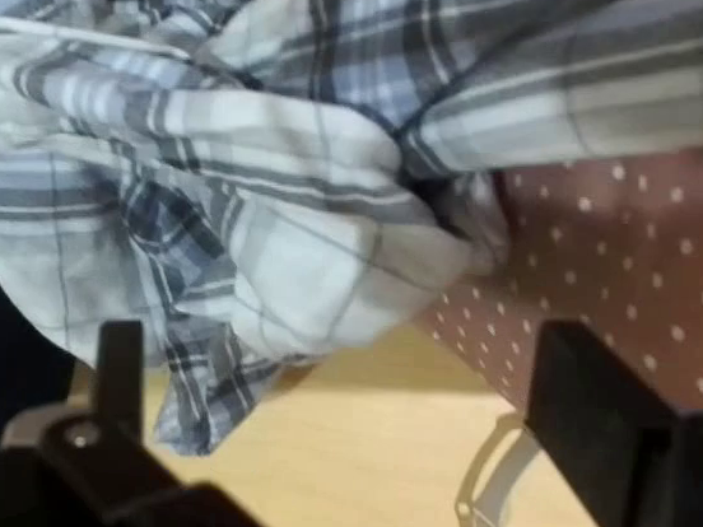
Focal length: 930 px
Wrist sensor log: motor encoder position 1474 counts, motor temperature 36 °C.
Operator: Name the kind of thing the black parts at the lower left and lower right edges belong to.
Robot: A gripper
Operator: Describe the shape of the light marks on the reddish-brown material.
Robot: Small round dots
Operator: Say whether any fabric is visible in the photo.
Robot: Yes, there is fabric.
Operator: How far away does the checkered shirt at (322, 124) sit from the point where this was shot?
Robot: 10.5 in
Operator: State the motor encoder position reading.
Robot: 1474 counts
Operator: Is it the case that pixel (552, 293) is closer to the camera than pixel (459, 85)? Reply YES or NO.
Robot: NO
Operator: How far away from the viewer does pixel (111, 82) sit?
Robot: 11.6 in
Operator: In this picture, how far from the camera is pixel (181, 92)?
Robot: 11.4 in
